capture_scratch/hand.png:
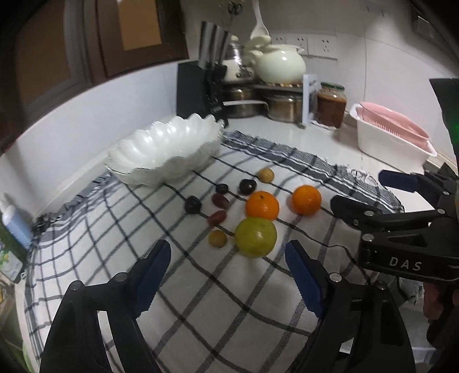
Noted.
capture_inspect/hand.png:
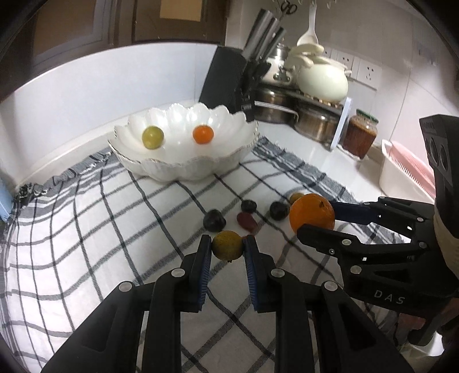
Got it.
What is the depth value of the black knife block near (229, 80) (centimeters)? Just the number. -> 35.5
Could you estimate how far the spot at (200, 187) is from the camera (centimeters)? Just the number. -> 28.0
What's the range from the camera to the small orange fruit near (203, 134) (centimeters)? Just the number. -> 35.2
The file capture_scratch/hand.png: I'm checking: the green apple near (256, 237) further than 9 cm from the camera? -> Yes.
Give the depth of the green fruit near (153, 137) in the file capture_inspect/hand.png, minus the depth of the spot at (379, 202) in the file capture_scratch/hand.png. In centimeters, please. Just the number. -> 9.1
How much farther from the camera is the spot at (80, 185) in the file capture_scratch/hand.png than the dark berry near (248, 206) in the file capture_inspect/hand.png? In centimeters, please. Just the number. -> 11.7
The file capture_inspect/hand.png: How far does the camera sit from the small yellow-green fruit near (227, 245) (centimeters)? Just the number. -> 11.3
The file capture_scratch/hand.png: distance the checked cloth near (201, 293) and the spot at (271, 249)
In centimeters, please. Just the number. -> 9.4
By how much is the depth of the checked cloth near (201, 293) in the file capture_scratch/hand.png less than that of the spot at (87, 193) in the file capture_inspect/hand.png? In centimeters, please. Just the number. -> 6.7
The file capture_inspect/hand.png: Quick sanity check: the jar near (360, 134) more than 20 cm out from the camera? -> Yes.
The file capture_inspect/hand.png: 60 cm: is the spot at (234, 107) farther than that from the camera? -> No.
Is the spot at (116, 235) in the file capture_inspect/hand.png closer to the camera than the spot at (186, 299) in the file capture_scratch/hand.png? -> No.
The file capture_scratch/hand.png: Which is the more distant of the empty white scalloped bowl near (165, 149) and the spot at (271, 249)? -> empty white scalloped bowl near (165, 149)
